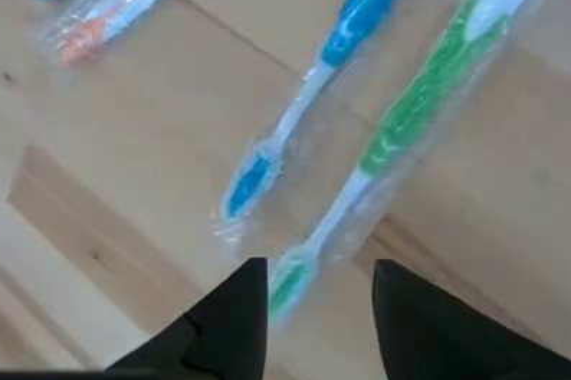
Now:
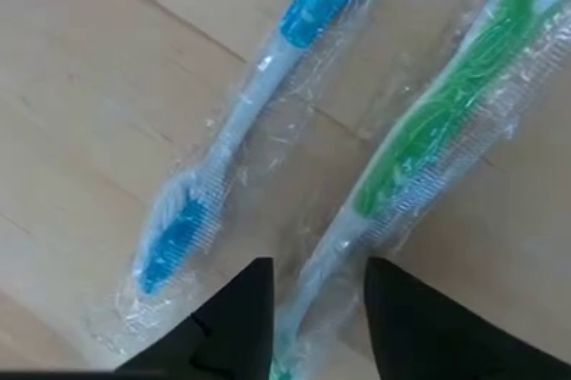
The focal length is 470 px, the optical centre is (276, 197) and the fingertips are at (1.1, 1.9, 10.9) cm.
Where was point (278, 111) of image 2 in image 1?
[319, 107]
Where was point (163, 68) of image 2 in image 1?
[250, 80]
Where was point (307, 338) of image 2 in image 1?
[326, 256]
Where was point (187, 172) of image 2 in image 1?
[261, 141]
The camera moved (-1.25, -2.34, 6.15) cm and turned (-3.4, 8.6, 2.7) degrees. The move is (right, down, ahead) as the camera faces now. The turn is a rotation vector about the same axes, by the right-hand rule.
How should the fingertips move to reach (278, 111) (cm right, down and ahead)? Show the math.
Same point in image 1: (319, 107)
Lens distortion: small
With the camera's turn undone = (319, 107) rotated by (3.4, -8.6, -2.7) degrees = (243, 78)
Shift in x = 243 - 278 = -35 px
Pixels from centre = 243 - 276 = -33 px
Depth = (focal length × move right - pixels from centre × move ahead) / shift = (470 × (-1.25) - (-33) × 6.15) / (-35) = (-587.5 - (-202.95)) / (-35) = -384.55 / (-35) = 11.0 cm
Right of the camera = (x - centre x) × depth / focal length = (278 - 276) × 11.0 / 470 = 0.0 cm
Down from the camera = (y - centre y) × depth / focal length = (111 - 197) × 11.0 / 470 = -2.0 cm
Offset = (right, down, depth) - fingertips = (0.0, -2.0, 11.0) - (1.1, 1.9, 10.9) = (-1.1, -3.9, 0.1) cm
Between the fingers? no
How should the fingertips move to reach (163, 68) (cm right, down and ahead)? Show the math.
Same point in image 1: (250, 80)
Lens distortion: small
With the camera's turn undone = (250, 80) rotated by (3.4, -8.6, -2.7) degrees = (171, 50)
Shift in y = 50 - 68 = -18 px
Pixels from centre = 50 - 197 = -147 px
Depth = (focal length × move down - pixels from centre × move ahead) / shift = (470 × (-2.34) - (-147) × 6.15) / (-18) = (-1099.8 - (-904.05)) / (-18) = -195.75 / (-18) = 10.9 cm
Right of the camera = (x - centre x) × depth / focal length = (163 - 276) × 10.9 / 470 = -2.6 cm
Down from the camera = (y - centre y) × depth / focal length = (68 - 197) × 10.9 / 470 = -3.0 cm
Offset = (right, down, depth) - fingertips = (-2.6, -3.0, 10.9) - (1.1, 1.9, 10.9) = (-3.7, -4.9, 0.0) cm
Between the fingers? no
